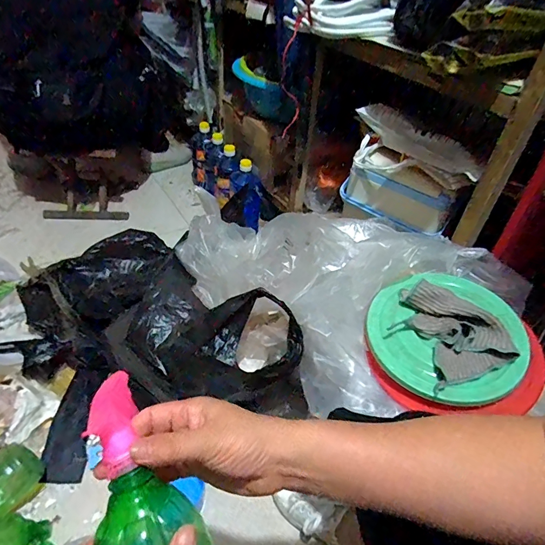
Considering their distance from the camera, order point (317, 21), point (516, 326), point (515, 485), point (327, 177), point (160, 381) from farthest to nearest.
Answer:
point (327, 177)
point (317, 21)
point (160, 381)
point (516, 326)
point (515, 485)

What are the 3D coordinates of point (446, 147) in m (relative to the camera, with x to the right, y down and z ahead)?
(0.353, -0.252, 0.777)

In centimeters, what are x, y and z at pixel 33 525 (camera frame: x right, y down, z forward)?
(-39.9, 42.3, 64.2)

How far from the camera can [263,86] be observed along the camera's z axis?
116.5 cm

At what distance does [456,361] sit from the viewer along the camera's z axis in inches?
20.77

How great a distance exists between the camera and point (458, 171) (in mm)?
742

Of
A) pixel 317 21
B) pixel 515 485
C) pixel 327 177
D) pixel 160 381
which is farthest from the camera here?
pixel 327 177

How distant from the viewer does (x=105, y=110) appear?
1.437 metres

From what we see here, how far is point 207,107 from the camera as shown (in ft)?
4.874

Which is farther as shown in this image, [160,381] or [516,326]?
[160,381]

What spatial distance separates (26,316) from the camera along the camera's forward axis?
98.7 centimetres

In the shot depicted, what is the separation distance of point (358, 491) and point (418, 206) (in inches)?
27.15

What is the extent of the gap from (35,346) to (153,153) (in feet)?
3.260

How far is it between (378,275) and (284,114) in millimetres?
696

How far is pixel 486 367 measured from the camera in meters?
0.522

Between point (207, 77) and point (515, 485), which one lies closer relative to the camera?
point (515, 485)

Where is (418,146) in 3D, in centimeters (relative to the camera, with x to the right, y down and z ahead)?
(31.4, -27.1, 82.8)

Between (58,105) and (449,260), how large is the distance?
136.7 cm

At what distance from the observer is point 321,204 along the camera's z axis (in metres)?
1.210

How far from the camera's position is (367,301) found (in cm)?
63.4

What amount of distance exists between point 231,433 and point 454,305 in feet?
1.339
